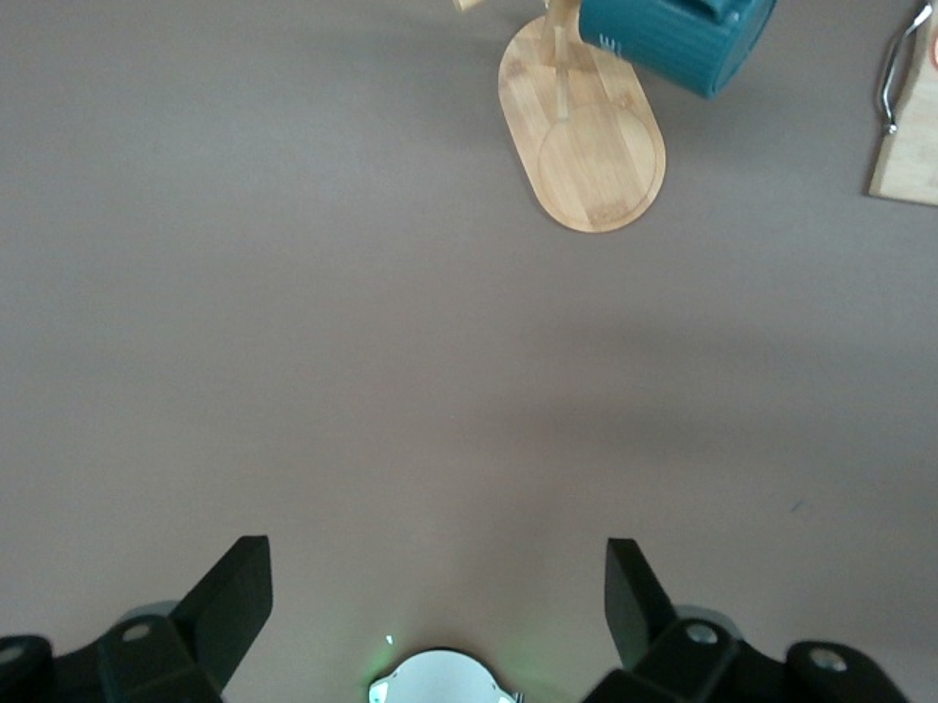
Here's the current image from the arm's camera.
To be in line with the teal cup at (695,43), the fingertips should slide 14 centimeters right.
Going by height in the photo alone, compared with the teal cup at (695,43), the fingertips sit lower.
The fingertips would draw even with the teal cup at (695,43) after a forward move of 19 centimeters.
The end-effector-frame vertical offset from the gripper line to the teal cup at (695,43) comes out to 23 centimeters up.
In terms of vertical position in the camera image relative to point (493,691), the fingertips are further up.
